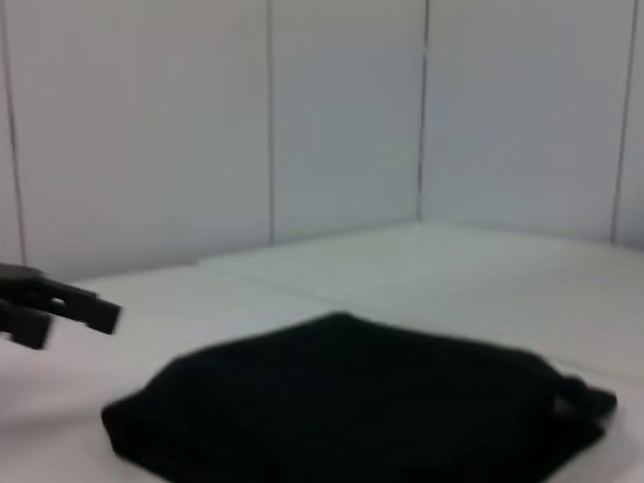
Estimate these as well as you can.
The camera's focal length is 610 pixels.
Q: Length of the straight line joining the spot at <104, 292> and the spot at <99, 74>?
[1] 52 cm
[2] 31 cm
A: 2
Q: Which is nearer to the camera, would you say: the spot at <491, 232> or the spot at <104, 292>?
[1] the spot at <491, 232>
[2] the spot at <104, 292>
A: 2
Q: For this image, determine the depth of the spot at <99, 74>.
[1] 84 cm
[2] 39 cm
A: 1
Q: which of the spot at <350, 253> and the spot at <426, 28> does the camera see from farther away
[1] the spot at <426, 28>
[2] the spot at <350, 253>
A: 1
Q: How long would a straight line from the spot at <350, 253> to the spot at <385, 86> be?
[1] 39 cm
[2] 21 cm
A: 1
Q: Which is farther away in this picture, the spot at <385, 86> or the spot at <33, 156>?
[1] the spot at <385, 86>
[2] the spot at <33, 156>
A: 1
